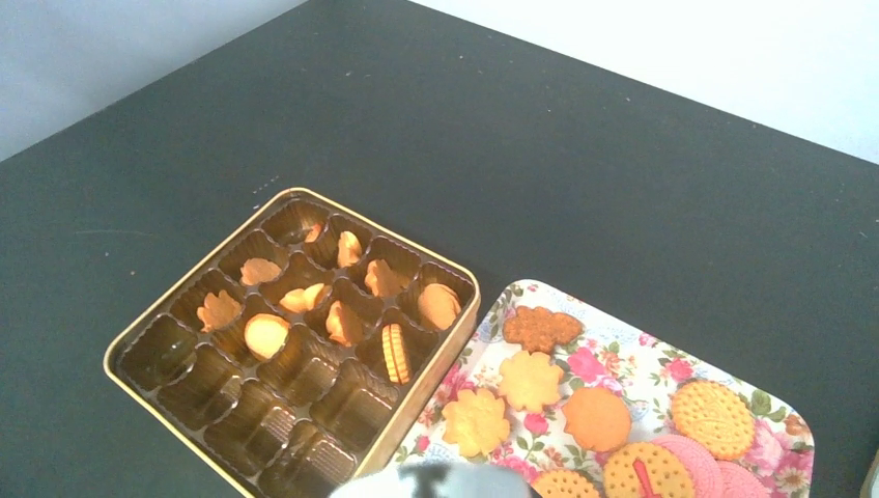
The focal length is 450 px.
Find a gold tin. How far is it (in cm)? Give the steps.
Pixel: (298, 419)
Endpoints: (202, 457), (395, 233)
Size in the image = √((395 − 202)² + (457 − 233)²) = 296 px
Physical size ≈ 17.9 cm
Distance = focal length × physical size / size in the image = 450 × 17.9 / 296 = 27.2 cm
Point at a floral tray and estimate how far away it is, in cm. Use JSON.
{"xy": [618, 358], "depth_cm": 31.9}
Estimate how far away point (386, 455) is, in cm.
26.1
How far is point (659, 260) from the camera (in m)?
0.372
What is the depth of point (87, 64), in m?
0.550
